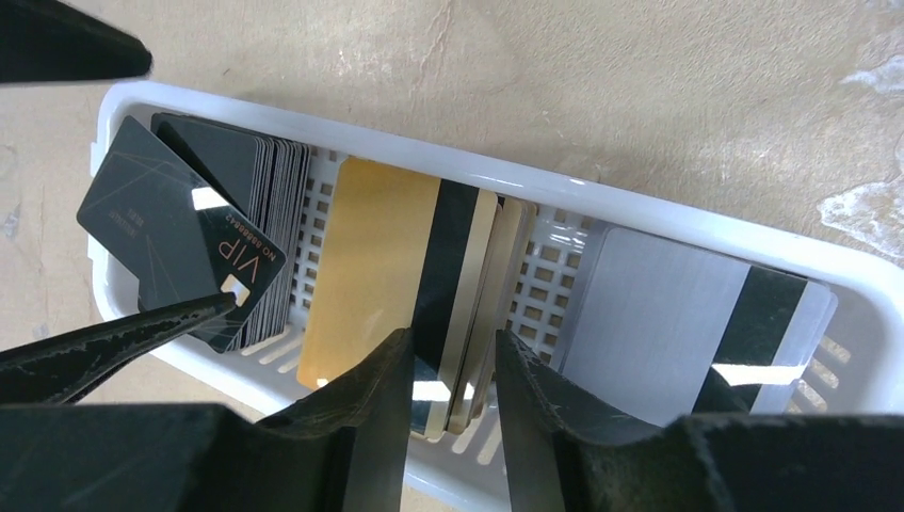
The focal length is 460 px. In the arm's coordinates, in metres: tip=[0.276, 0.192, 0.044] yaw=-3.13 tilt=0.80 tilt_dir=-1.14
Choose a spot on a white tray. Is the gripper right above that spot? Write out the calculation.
White tray: pixel (852, 383)
Going straight down, the gripper lands at: (455, 344)
Error right in the picture ≈ 0.103 m
Error up in the picture ≈ 0.002 m
Picture right, in the arm's axes = (cos(yaw), sin(yaw)) = (cos(-3.13), sin(-3.13)) = (-1.000, -0.012)
Picture up, in the arm's axes = (-sin(yaw), cos(yaw)) = (0.012, -1.000)
Move = error right × picture right + error up × picture up = 0.103 × (-1.000, -0.012) + 0.002 × (0.012, -1.000) = (-0.103, -0.003) m
Goal = tip + move = (0.276, 0.192) + (-0.103, -0.003) = (0.173, 0.189) m
Distance to move = √((-0.103)² + (-0.003)²) = 0.103 m
Lined up (within 0.02 m)? 0.103 ≥ 0.02, so no
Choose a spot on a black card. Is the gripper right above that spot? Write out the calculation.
Black card: pixel (155, 213)
Going straight down, the gripper lands at: (455, 344)
Error right in the picture ≈ -0.124 m
Error up in the picture ≈ 0.041 m
Picture right, in the arm's axes = (cos(yaw), sin(yaw)) = (cos(-3.13), sin(-3.13)) = (-1.000, -0.012)
Picture up, in the arm's axes = (-sin(yaw), cos(yaw)) = (0.012, -1.000)
Move = error right × picture right + error up × picture up = -0.124 × (-1.000, -0.012) + 0.041 × (0.012, -1.000) = (0.124, -0.040) m
Goal = tip + move = (0.276, 0.192) + (0.124, -0.040) = (0.400, 0.152) m
Distance to move = √(0.124² + (-0.040)²) = 0.130 m
Lined up (within 0.02 m)? 0.130 ≥ 0.02, so no
